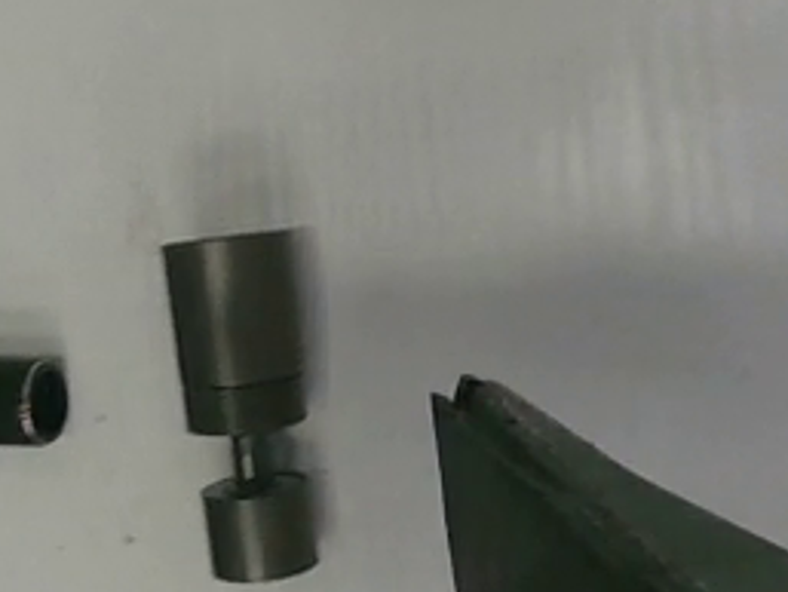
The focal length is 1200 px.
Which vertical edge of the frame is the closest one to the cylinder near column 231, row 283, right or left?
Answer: Left.
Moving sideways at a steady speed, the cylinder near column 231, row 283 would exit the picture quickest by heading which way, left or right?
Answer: Left.
